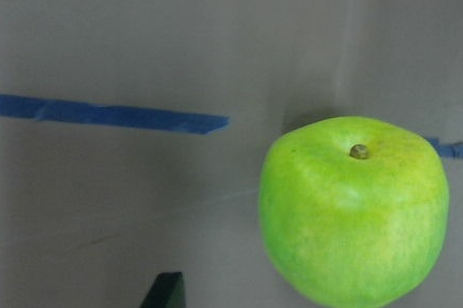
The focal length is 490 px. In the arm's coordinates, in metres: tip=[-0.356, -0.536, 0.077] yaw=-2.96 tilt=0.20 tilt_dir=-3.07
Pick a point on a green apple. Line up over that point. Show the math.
Green apple: at (354, 188)
Where the gripper would land: (317, 257)
Gap right in the image ≈ 0.015 m
Gap up in the image ≈ 0.025 m
Image right, in the arm's axes = (cos(yaw), sin(yaw)) = (cos(-2.96), sin(-2.96)) = (-0.984, -0.181)
Image up, in the arm's axes = (-sin(yaw), cos(yaw)) = (0.181, -0.984)
Move = gap right × image right + gap up × image up = 0.015 × (-0.984, -0.181) + 0.025 × (0.181, -0.984) = (-0.010, -0.027) m
Goal = tip + move = (-0.356, -0.536) + (-0.010, -0.027) = (-0.366, -0.563) m
Length of the move = √((-0.010)² + (-0.027)²) = 0.029 m
Lined up before the move (within 0.02 m)? 0.029 ≥ 0.02, so no
